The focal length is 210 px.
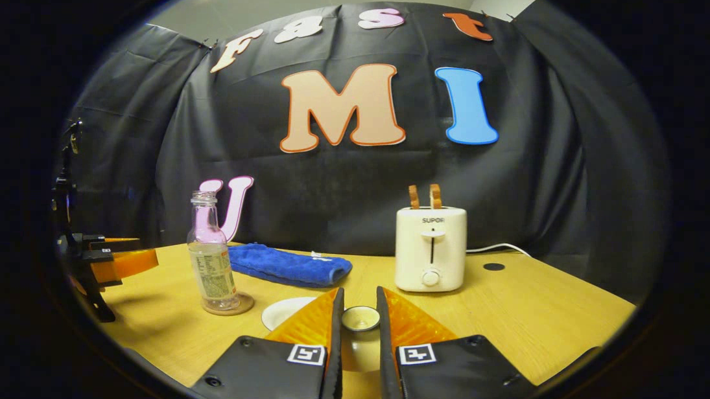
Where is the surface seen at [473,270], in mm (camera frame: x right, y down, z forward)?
(300, 206, 439)

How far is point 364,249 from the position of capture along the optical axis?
2.169 feet

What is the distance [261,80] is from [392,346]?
3.079ft

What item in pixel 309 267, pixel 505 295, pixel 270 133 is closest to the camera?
pixel 505 295

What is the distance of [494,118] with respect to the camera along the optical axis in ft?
1.687

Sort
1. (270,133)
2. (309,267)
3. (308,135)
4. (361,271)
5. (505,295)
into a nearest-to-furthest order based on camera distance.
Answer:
(505,295), (309,267), (361,271), (308,135), (270,133)

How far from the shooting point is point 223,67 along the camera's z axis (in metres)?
0.713

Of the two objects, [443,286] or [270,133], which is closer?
[443,286]

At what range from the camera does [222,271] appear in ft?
0.832

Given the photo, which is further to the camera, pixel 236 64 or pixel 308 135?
pixel 236 64

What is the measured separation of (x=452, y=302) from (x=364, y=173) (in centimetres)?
46.1

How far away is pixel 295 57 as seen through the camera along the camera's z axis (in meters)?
0.615

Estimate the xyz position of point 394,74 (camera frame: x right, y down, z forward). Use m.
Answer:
(0.124, -0.461, 0.556)

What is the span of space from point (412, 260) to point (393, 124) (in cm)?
44.4

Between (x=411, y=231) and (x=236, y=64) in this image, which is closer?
(x=411, y=231)

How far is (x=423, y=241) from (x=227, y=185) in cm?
78.8

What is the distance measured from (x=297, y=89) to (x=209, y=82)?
2.173 ft

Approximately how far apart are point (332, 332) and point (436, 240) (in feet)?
0.973

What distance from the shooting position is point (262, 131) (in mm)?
678

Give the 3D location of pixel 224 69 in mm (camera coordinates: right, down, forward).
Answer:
(-689, -760, 711)

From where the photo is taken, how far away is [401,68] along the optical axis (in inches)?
21.70

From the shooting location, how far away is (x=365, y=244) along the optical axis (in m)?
0.657

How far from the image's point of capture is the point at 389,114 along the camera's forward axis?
57.6 centimetres
